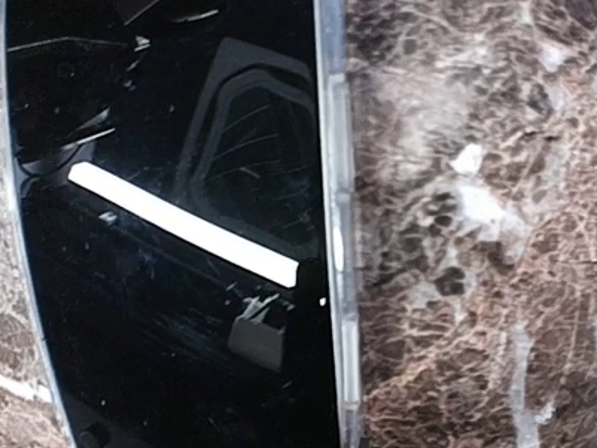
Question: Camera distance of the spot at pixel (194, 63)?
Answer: around 0.085 m

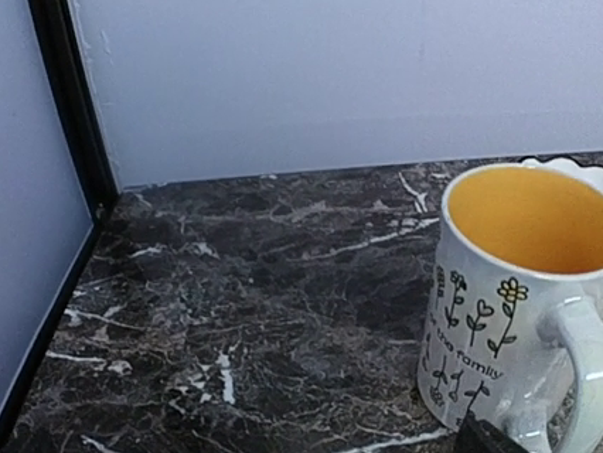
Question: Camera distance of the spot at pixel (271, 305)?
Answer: around 0.331 m

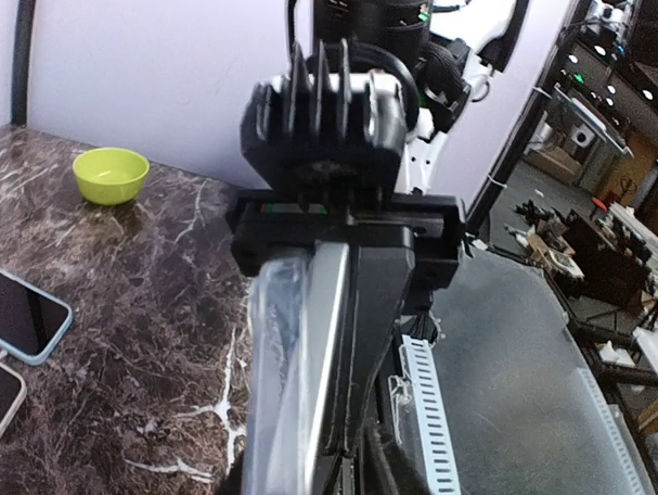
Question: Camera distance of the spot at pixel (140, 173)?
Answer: around 0.492 m

